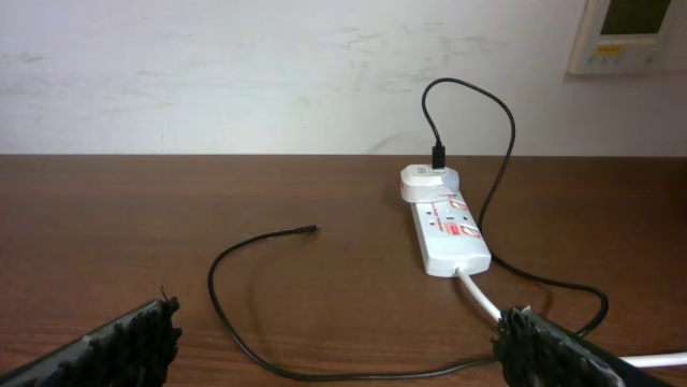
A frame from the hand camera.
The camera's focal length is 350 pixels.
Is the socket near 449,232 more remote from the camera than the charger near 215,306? Yes.
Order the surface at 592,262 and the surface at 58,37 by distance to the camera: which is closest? surface at 592,262
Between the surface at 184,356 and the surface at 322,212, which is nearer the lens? surface at 184,356
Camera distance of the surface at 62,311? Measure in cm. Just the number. 32.0
